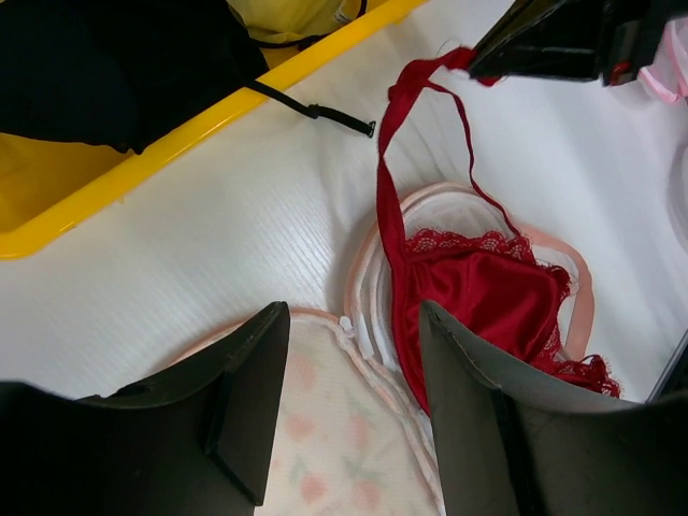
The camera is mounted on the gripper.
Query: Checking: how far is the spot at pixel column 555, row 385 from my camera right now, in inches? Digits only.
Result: 3.0
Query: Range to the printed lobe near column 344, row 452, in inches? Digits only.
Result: 12.0
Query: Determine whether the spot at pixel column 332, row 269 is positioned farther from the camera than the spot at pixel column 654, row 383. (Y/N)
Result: N.
